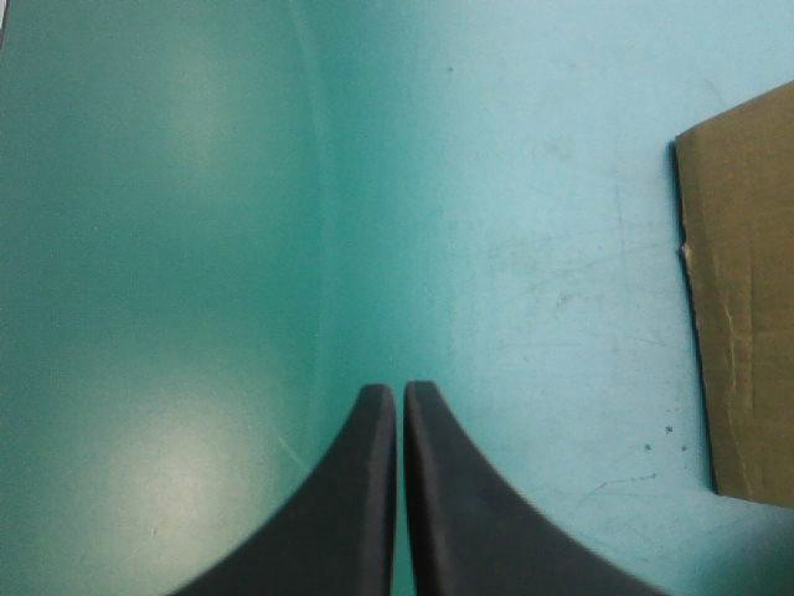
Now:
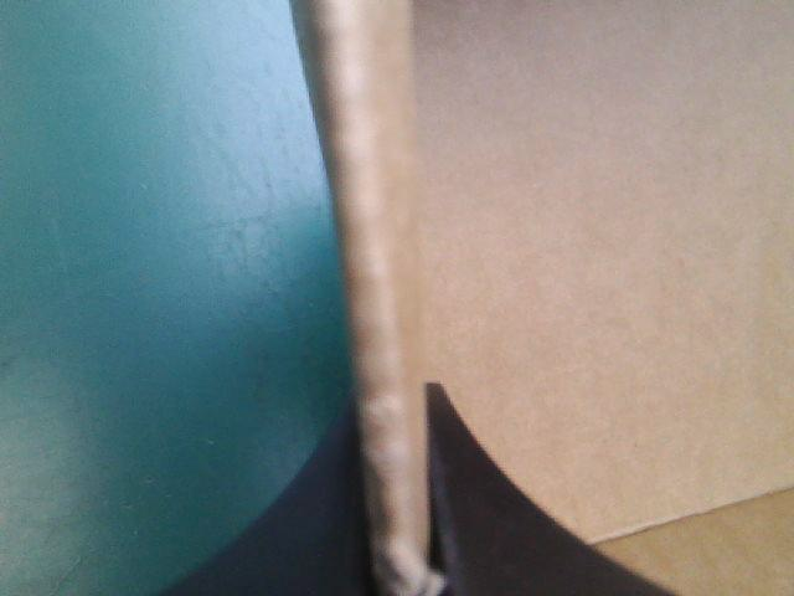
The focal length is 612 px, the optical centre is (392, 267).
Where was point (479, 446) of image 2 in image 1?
on the gripper
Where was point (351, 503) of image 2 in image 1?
on the gripper
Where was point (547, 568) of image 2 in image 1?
on the gripper
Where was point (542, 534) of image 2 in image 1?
on the gripper
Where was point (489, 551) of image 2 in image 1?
on the gripper
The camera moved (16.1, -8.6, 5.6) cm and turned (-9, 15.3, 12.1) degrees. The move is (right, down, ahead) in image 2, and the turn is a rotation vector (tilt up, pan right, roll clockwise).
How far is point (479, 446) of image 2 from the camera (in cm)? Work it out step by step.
In image 1: it moves with the camera, so can't triangulate
Estimated depth ≈ 9.2 cm
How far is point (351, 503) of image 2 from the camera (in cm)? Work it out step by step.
In image 1: it moves with the camera, so can't triangulate
Estimated depth ≈ 7.7 cm
